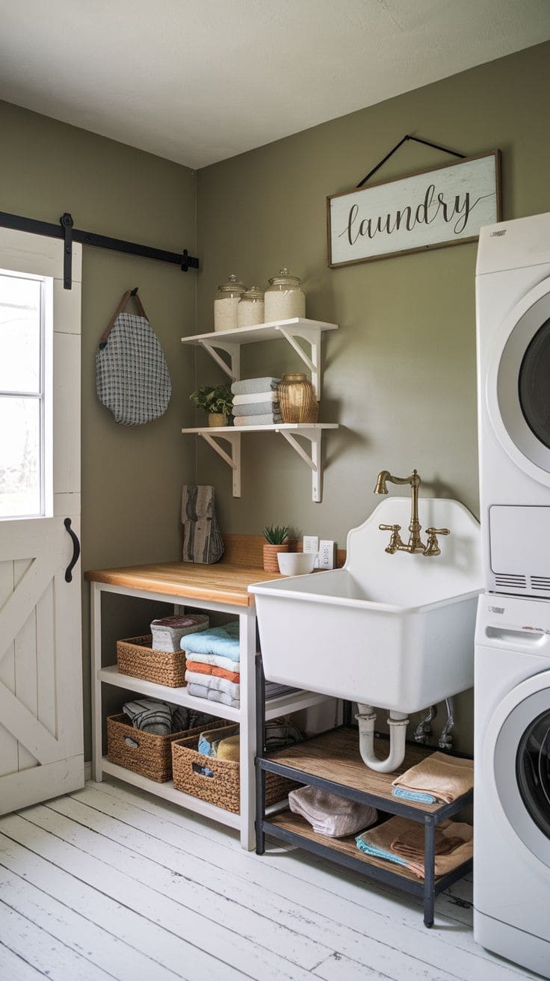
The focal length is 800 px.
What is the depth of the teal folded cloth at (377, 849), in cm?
224.6
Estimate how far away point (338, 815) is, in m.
2.465
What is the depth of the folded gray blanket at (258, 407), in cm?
297.5
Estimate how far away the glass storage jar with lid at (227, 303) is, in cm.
313.5
